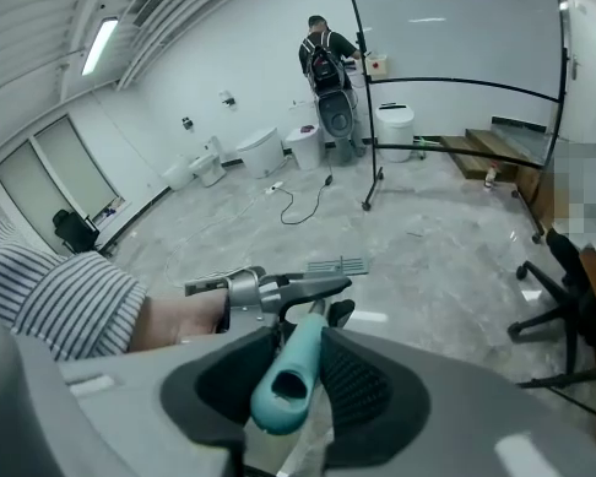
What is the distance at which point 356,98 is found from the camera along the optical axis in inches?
60.07

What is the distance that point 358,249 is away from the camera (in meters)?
1.124

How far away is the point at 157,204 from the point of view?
10.812 feet

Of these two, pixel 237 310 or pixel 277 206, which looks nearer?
pixel 237 310

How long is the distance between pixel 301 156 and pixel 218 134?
1.936m

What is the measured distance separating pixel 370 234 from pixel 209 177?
279.2 centimetres

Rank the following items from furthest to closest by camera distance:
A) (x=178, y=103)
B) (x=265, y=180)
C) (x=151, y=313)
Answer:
1. (x=178, y=103)
2. (x=265, y=180)
3. (x=151, y=313)

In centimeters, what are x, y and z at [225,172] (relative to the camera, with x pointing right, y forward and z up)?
(-131.1, 309.2, 119.1)

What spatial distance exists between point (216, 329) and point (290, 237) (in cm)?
123.4

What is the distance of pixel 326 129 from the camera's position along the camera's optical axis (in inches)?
69.11

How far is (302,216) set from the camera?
1.528 m

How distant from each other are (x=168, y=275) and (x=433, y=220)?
2199 millimetres

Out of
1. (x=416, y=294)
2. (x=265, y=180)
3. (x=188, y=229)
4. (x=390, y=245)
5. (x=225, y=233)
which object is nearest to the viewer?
(x=416, y=294)

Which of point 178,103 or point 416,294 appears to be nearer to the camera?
point 416,294

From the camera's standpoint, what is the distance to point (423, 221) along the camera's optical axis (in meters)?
1.123

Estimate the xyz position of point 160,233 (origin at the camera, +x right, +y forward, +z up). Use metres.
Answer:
(-1.889, 2.194, 0.064)

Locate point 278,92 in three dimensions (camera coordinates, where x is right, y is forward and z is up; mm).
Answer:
(-269, 2223, 2079)

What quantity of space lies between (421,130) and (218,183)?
3.061 m

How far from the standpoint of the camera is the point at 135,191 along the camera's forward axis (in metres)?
3.084

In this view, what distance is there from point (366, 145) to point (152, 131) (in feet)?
14.330

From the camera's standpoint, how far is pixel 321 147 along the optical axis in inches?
86.14

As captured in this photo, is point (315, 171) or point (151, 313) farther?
point (315, 171)

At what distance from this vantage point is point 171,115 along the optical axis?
286.9 cm
